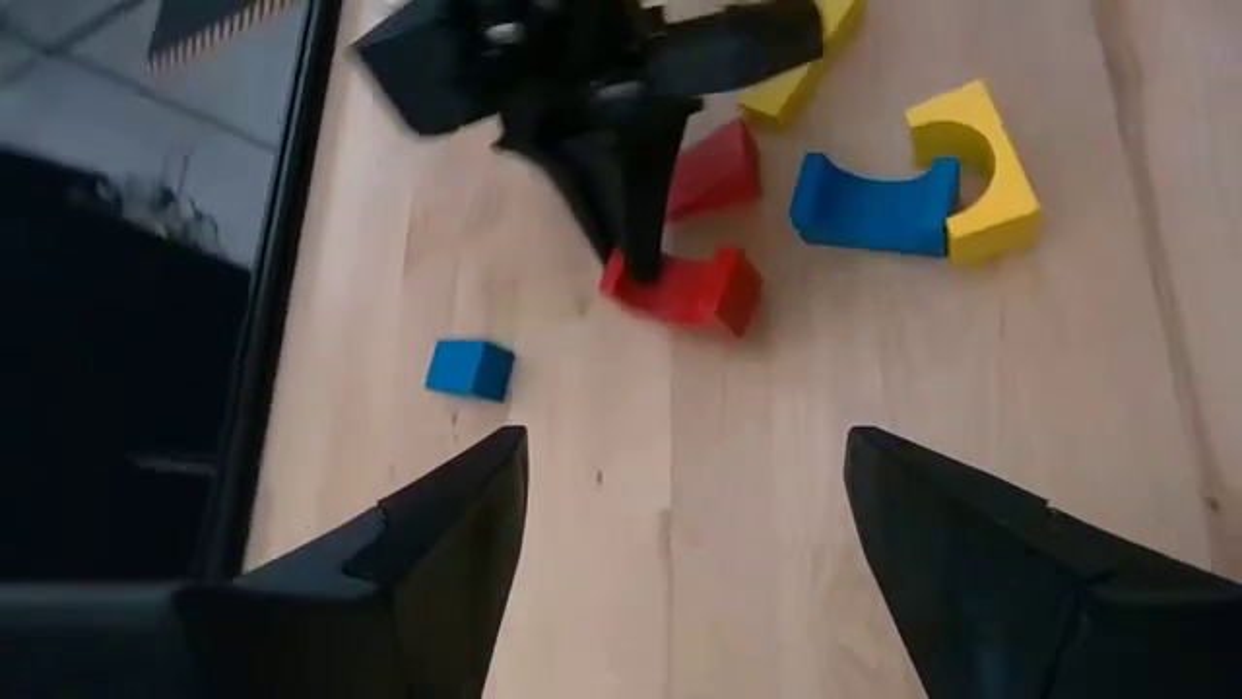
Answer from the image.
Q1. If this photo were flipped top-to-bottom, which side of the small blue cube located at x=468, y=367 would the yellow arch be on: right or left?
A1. right

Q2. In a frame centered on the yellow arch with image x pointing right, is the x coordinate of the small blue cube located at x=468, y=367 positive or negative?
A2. negative

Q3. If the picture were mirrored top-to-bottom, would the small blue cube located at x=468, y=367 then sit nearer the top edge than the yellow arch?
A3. yes

